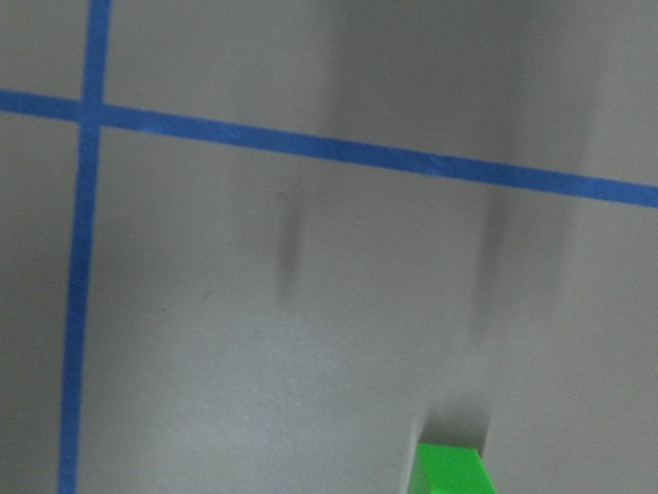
- I'd like the distance from the camera to the surface at (x=16, y=276).
- 235 mm
- How far is the surface at (x=586, y=23) from where the picture was taken?
- 215 mm
- Find the real distance, not the image one, between the surface at (x=458, y=185) and the surface at (x=16, y=276).
- 221 mm
- How far is the surface at (x=523, y=97) from where the picture was taken?
- 220 mm
- Range to the surface at (x=634, y=282)?
- 239 mm
